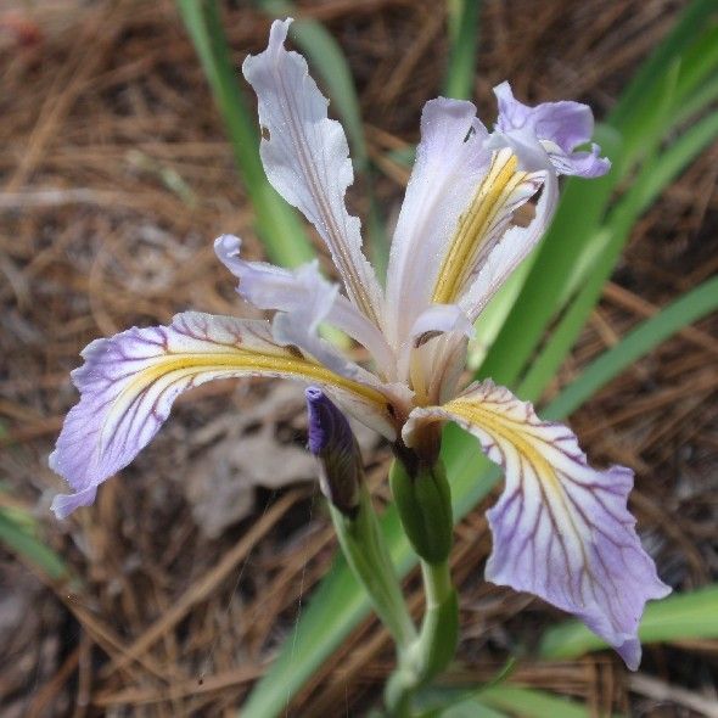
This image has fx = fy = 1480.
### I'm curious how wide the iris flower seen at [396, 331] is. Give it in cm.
8.4 centimetres

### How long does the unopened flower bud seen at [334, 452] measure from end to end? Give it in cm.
1.7 centimetres

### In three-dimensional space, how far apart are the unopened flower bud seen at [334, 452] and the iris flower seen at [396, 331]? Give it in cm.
1.9 centimetres

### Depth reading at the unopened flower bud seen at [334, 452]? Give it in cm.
19.0 centimetres

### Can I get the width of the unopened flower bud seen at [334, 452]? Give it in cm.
0.5 centimetres

